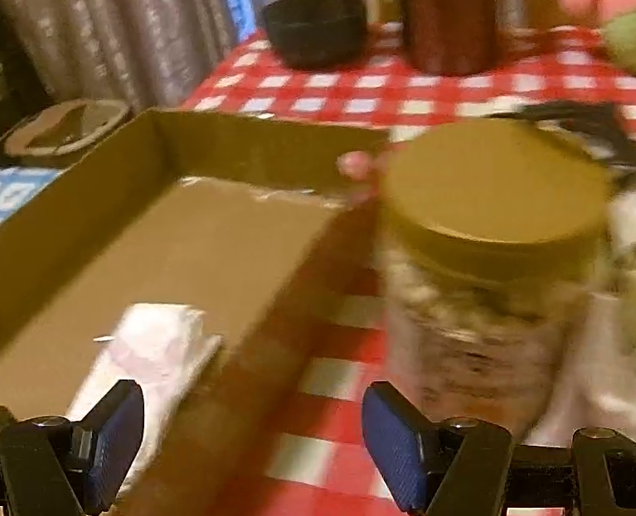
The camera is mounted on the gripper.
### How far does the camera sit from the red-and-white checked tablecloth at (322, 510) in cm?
Around 27.4 cm.

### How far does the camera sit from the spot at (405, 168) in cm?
Around 24.3 cm.

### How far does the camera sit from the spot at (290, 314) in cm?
Around 31.6 cm.

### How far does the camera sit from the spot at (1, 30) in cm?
Around 198.1 cm.

